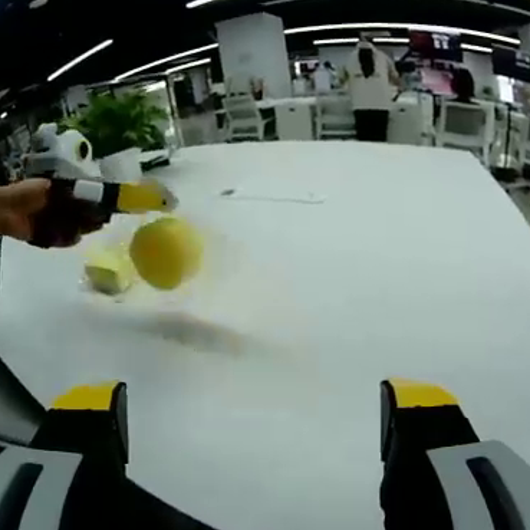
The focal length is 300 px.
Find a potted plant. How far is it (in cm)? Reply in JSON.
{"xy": [117, 124], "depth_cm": 80.6}
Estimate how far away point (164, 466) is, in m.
0.202
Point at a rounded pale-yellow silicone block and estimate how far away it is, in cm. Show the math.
Location: (165, 250)
Endpoints: (142, 226), (191, 276)
Apparent span = √((191 - 142)² + (276 - 226)²) = 70 px
Actual span ≈ 7.4 cm
Depth = focal length × actual span / apparent span = 300 × 7.4 / 70 = 31.7 cm
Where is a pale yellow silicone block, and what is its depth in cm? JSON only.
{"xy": [108, 267], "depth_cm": 42.0}
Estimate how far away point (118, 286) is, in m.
0.428
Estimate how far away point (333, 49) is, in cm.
495.2
